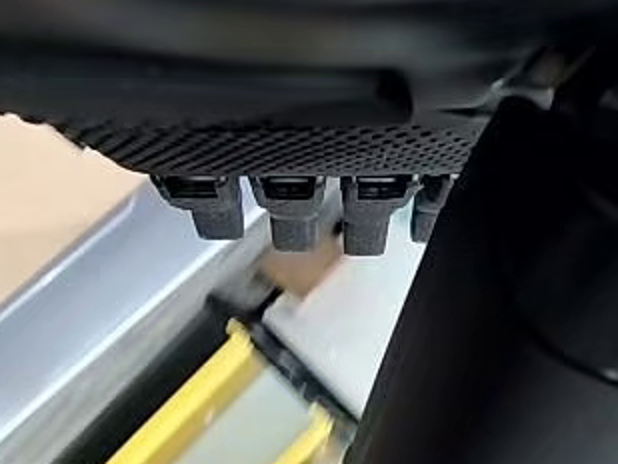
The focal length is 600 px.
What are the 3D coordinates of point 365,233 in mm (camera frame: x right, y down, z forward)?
(15, 1, 162)

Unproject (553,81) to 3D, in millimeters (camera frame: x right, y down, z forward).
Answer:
(23, -14, 58)

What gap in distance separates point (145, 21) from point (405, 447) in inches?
2.05

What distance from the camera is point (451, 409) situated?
0.207 feet

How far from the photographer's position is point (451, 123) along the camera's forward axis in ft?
0.261

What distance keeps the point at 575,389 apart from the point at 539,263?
1.3cm

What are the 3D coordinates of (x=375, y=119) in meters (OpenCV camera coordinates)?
(0.007, -0.012, 0.065)

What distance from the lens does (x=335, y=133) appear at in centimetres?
7.9

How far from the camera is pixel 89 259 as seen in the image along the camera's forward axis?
57.9 centimetres

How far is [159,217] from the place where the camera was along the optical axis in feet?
1.935

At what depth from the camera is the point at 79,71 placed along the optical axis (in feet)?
0.208

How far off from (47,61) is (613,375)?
0.062 meters

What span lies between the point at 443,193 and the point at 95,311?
0.495 meters

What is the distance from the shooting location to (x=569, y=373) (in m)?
0.056

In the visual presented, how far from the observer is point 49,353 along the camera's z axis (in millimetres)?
561

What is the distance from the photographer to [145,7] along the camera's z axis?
2.13 inches
